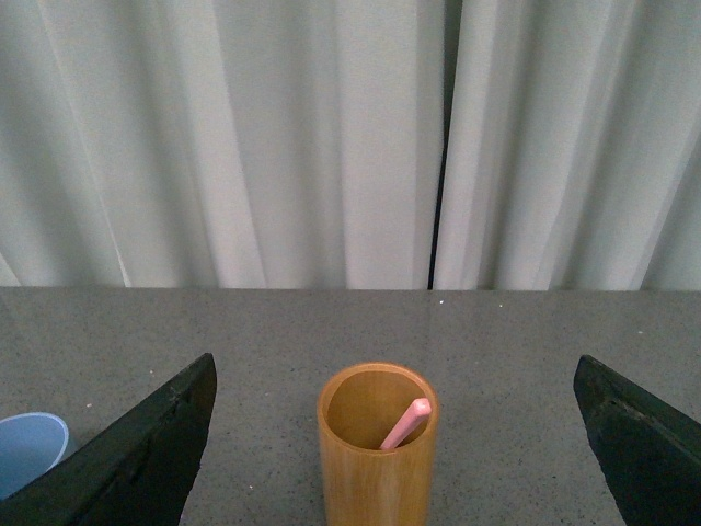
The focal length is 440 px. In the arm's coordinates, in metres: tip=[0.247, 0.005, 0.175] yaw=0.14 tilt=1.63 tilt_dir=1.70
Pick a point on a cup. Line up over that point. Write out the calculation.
Cup: pixel (374, 487)
Where the gripper would land: below the image
Offset right in the image: about 0.002 m
Offset up in the image: about 0.098 m
Image right, in the arm's axes = (cos(yaw), sin(yaw)) = (cos(0.14), sin(0.14)) = (0.990, 0.140)
Image up, in the arm's axes = (-sin(yaw), cos(yaw)) = (-0.140, 0.990)
Move = offset right * image right + offset up * image up = 0.002 * (0.990, 0.140) + 0.098 * (-0.140, 0.990) = (-0.012, 0.097) m
Goal = tip + move = (0.247, 0.005) + (-0.012, 0.097) = (0.235, 0.102) m
Distance to move = sqrt((-0.012)^2 + 0.097^2) = 0.098 m
Lined up to begin with (within 0.02 m)? 0.098 >= 0.02, so no
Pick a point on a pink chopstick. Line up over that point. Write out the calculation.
Pink chopstick: pixel (417, 413)
Where the gripper would land: below the image
Offset right in the image: about 0.020 m
Offset up in the image: about 0.066 m
Image right, in the arm's axes = (cos(yaw), sin(yaw)) = (cos(0.14), sin(0.14)) = (0.990, 0.140)
Image up, in the arm's axes = (-sin(yaw), cos(yaw)) = (-0.140, 0.990)
Move = offset right * image right + offset up * image up = 0.020 * (0.990, 0.140) + 0.066 * (-0.140, 0.990) = (0.011, 0.068) m
Goal = tip + move = (0.247, 0.005) + (0.011, 0.068) = (0.258, 0.073) m
Distance to move = sqrt(0.011^2 + 0.068^2) = 0.069 m
Lined up to begin with (within 0.02 m)? 0.069 >= 0.02, so no
